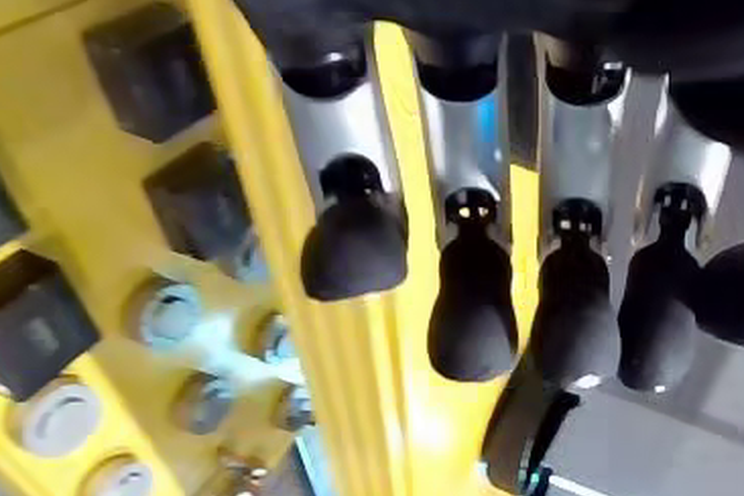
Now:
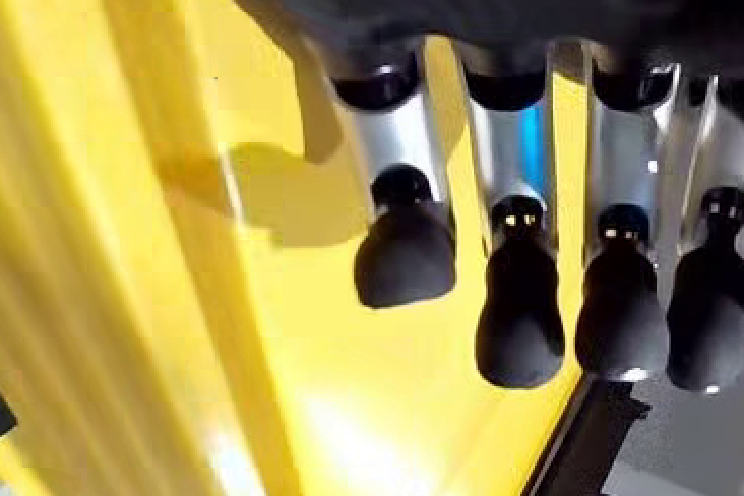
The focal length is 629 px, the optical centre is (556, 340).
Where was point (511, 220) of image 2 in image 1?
[464, 212]
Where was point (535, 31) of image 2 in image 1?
on the gripper
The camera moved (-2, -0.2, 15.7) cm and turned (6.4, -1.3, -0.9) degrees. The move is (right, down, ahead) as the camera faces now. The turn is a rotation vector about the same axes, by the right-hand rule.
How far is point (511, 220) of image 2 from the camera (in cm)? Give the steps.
Match in image 1: (464, 212)
Lens distortion: small
With the camera's turn undone = (464, 212) rotated by (-6.4, 1.3, 0.9) degrees = (481, 283)
Shift in y = 283 - 220 = 63 px
Pixels from centre = 283 - 340 = -57 px
Depth = (focal length · move down - pixels from centre · move ahead) / shift = (629 · (-0.2) - (-57) · 15.7) / 63 = (-125.8 - (-894.9)) / 63 = 769.1 / 63 = 12.2 cm
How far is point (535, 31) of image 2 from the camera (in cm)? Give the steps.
Match in image 1: it moves with the camera, so can't triangulate
Estimated depth ≈ 6.8 cm
